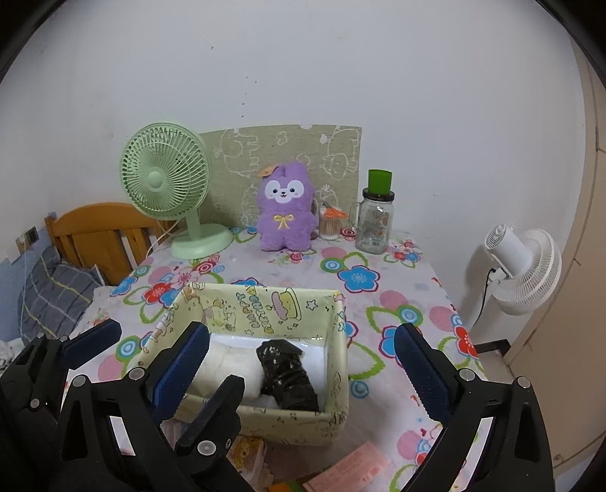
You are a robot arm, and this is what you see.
1. camera to the point at <281, 100> distance pls
48.2 centimeters
2. What's the z-distance of the point at <211, 377> from the camera?
22.9 centimeters
3. Identify whichever of the point at <210, 368> and the point at <216, 70> lies farther from the camera.
the point at <216, 70>
4. How much distance lies between the point at <216, 70> and the point at <166, 139>, point to point?
28.8 centimeters
5. Let me know how far beyond the point at <269, 401> the point at <217, 204> sits along the viewing direction.
41.4 centimeters
6. What's the camera's distance to the point at <166, 139>?
34.1 centimeters
7. What distance is there between the point at <281, 100> and the point at <217, 204>?
34.4 centimeters
